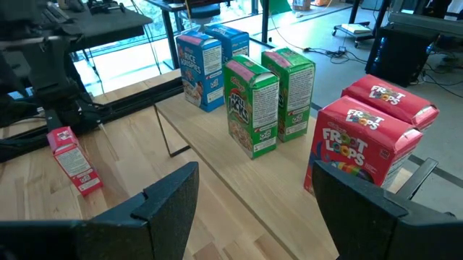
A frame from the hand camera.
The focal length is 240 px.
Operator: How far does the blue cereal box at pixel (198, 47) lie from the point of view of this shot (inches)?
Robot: Approximately 14.1 inches
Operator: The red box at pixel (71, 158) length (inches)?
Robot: Approximately 5.5 inches
